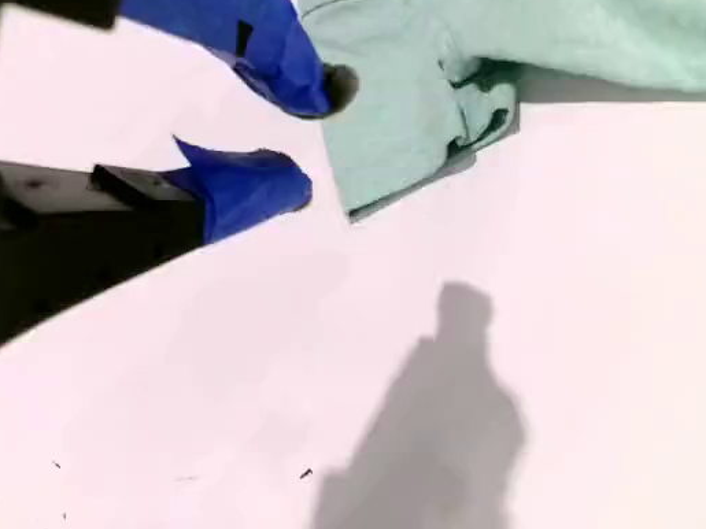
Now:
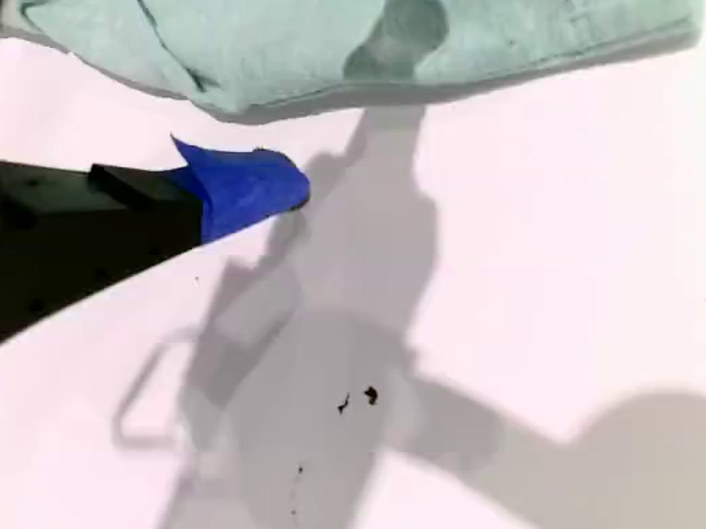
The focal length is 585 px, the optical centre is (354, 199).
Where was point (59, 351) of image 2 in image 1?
[540, 371]
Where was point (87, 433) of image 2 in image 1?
[603, 479]
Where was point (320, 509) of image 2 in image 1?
out of view
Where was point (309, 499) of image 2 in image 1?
out of view
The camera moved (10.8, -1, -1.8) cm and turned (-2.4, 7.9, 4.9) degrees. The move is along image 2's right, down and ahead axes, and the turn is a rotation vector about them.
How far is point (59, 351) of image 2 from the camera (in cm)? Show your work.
Match in image 1: (540, 371)
Lens distortion: too large to triangulate
Depth ~ 16.4 cm
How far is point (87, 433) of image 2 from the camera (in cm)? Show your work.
Match in image 1: (603, 479)
Lens distortion: too large to triangulate
Depth ~ 15.4 cm
